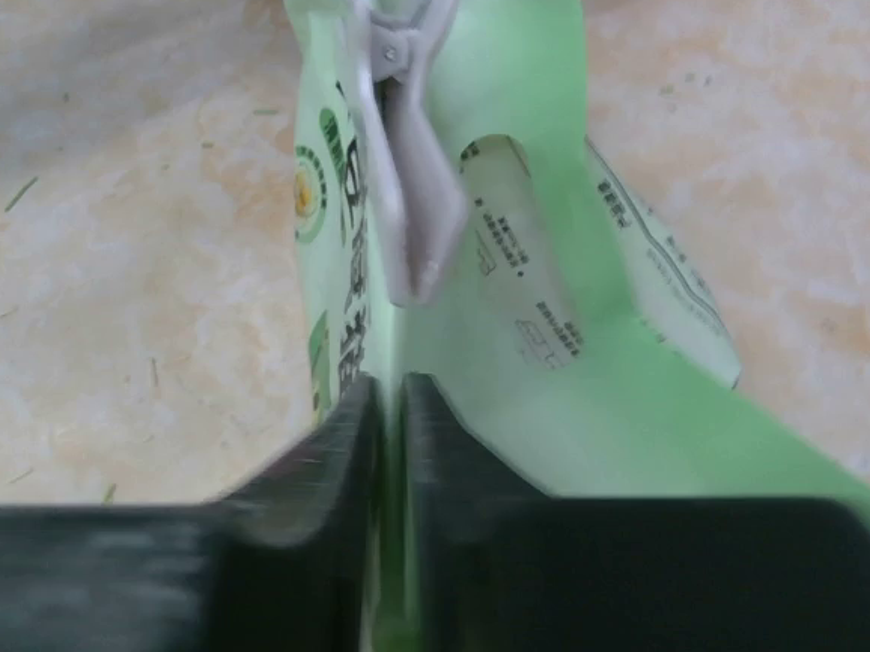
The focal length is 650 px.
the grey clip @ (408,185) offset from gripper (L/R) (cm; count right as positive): 0.3
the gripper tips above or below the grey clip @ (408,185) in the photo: below
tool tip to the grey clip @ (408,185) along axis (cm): 2.0
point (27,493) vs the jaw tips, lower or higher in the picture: lower
